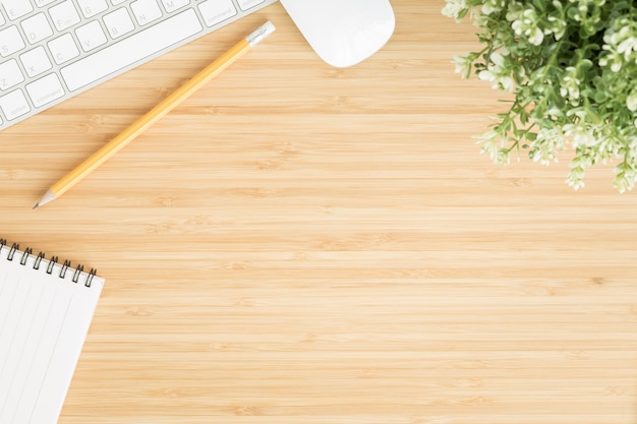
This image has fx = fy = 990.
What's the length of the vector from the spot at (169, 245) to the keyboard key at (131, 50)? No need to be exact.
0.12 metres

Any idea how far the spot at (423, 3) is from the yellow pencil at (156, 113)? No need to be exact.
0.18 metres

How far away from the viewer does the yellow pencil at (156, 113) sit? No need to be exact.
0.62 metres

